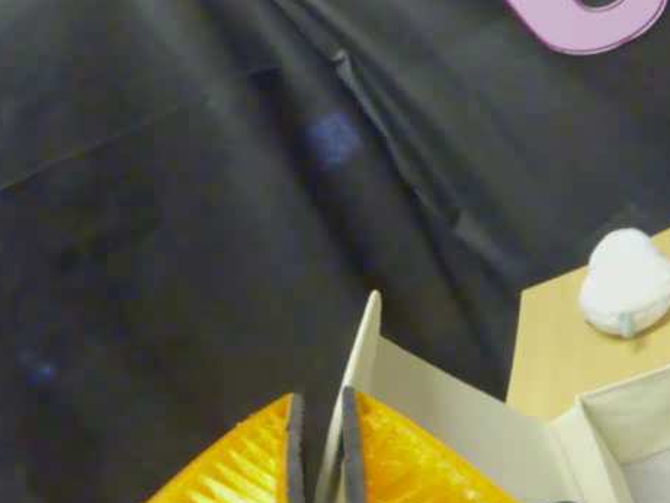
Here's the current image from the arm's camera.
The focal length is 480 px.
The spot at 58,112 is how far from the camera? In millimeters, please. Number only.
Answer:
465
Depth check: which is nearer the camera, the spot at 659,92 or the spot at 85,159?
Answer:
spot at 85,159
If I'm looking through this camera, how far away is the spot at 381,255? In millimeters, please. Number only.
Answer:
804
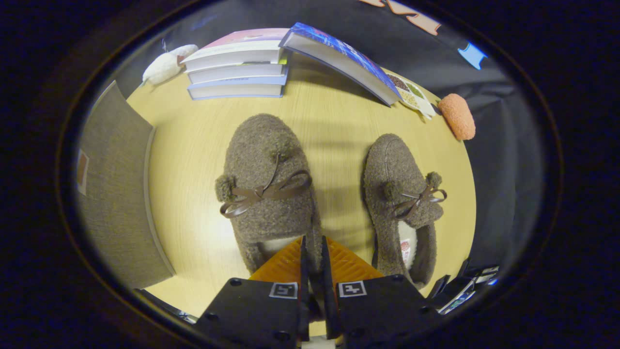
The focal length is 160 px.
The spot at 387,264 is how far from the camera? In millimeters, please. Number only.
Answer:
136
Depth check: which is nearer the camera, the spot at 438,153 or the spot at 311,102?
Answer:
spot at 311,102
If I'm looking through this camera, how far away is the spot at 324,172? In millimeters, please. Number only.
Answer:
197
